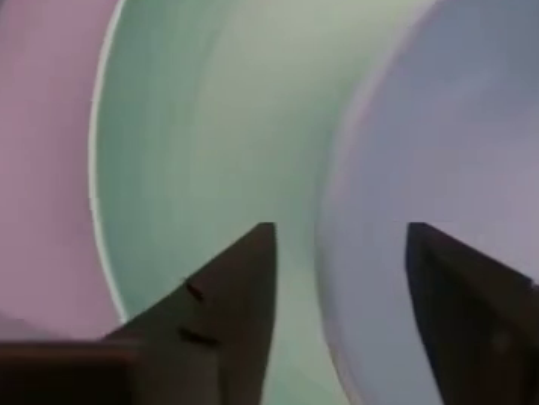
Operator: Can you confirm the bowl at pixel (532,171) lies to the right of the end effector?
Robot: yes
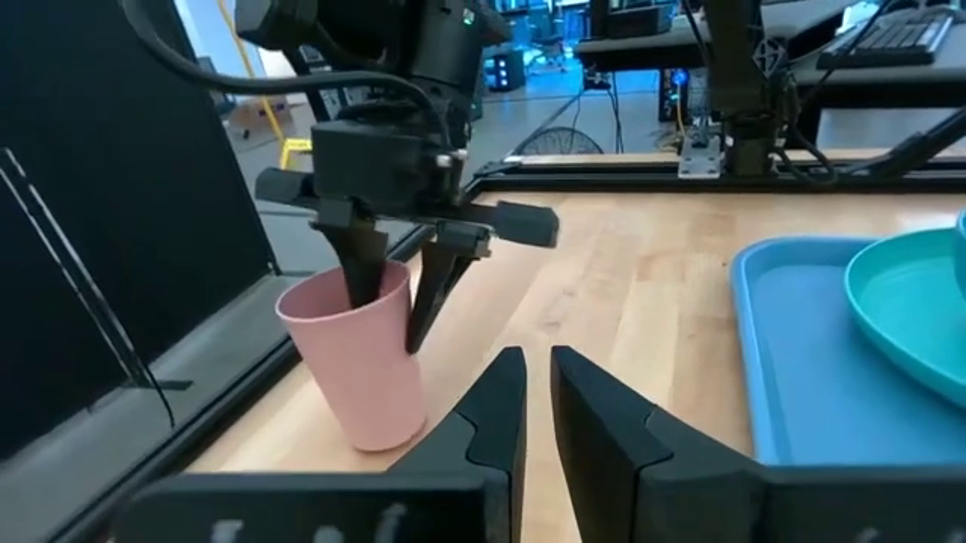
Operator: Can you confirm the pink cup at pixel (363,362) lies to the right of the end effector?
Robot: no
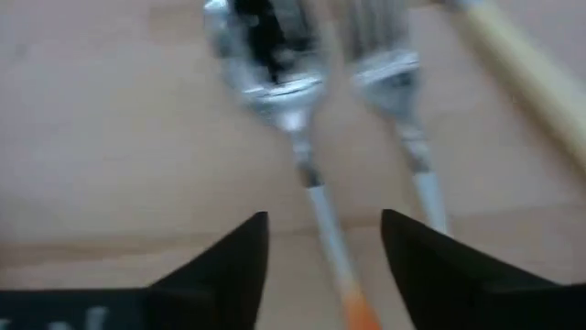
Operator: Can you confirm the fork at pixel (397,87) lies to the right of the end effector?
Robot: yes
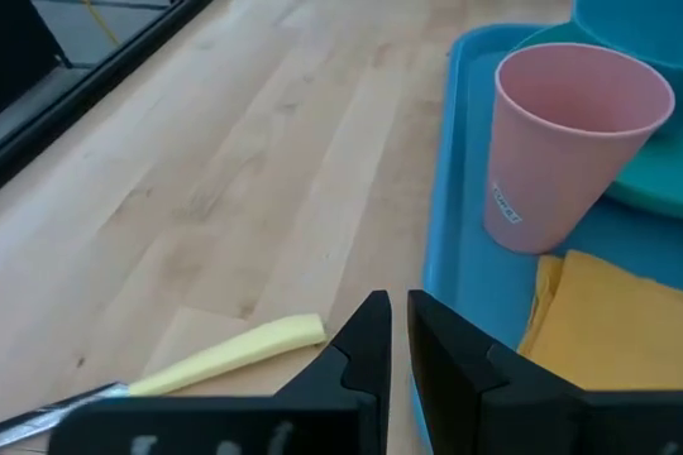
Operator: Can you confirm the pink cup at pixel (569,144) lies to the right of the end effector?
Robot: yes
